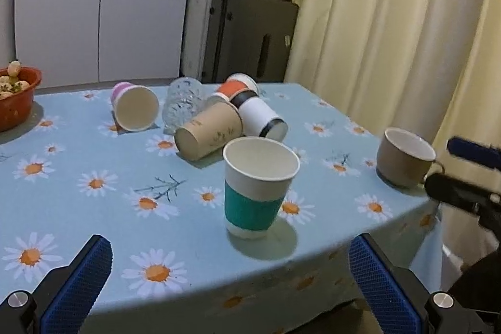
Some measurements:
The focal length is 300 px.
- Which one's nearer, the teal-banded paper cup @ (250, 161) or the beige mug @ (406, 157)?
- The teal-banded paper cup.
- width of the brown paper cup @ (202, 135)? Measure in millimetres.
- 56 mm.
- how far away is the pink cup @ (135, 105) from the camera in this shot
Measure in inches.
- 18 in.
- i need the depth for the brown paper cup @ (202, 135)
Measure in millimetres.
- 400 mm.
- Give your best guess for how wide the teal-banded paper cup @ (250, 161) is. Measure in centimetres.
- 6 cm.
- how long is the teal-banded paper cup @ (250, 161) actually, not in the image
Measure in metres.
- 0.10 m.
